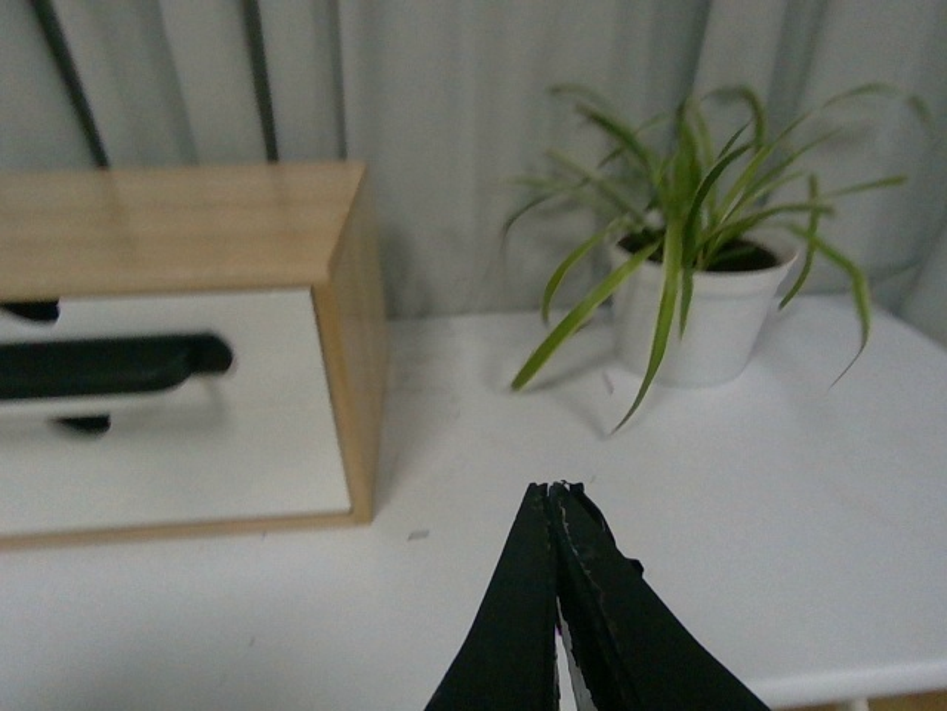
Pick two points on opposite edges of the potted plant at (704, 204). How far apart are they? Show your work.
Real size ≈ 28.6 cm
Edges: (704, 97), (704, 382)
Apparent size = 382 − 97 = 285 px
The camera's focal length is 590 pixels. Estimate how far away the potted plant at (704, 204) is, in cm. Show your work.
Depth = focal length × real size ÷ apparent size = 590 × 28.6 ÷ 285 = 59.2 cm
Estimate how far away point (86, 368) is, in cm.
32.1
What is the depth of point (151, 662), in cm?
35.2
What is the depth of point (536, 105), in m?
0.589
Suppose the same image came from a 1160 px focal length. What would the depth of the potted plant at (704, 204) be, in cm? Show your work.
Depth = focal length × real size ÷ apparent size = 1160 × 28.6 ÷ 285 = 116.4 cm
